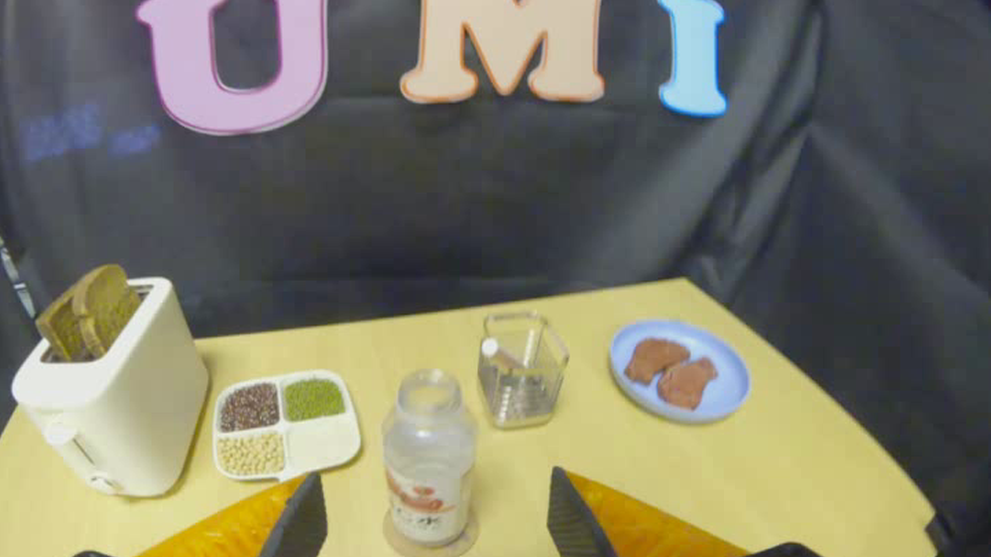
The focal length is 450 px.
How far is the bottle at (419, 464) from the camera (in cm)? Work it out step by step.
Real size ~ 5.6 cm
Opposite edges: (384, 464), (474, 464)
Apparent size = 474 - 384 = 90 px
Depth = focal length * real size / apparent size = 450 * 5.6 / 90 = 28.0 cm
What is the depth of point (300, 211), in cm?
64.9
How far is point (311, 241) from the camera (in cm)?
68.4
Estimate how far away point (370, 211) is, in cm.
67.8
